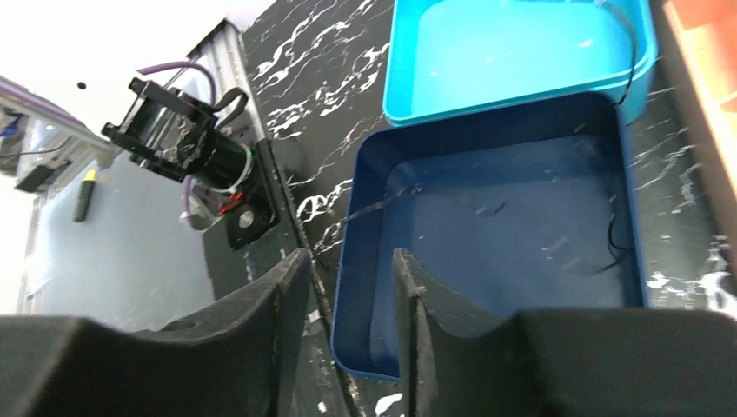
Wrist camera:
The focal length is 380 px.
### Can you tell me which is farther away, the spot at (168,20) or the spot at (468,207)?
spot at (168,20)

### farther from camera: the spot at (188,70) or the spot at (49,127)?
spot at (49,127)

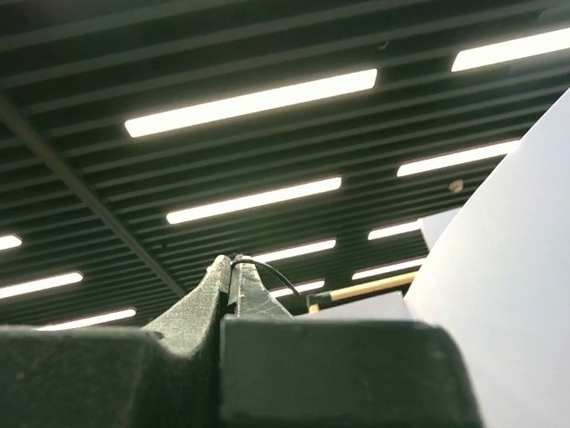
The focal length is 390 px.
### Can you tell me which is farther away, the spot at (274,230) or the spot at (40,211)?
spot at (274,230)

### farther from camera: the spot at (36,83) or the spot at (460,386)?
spot at (36,83)

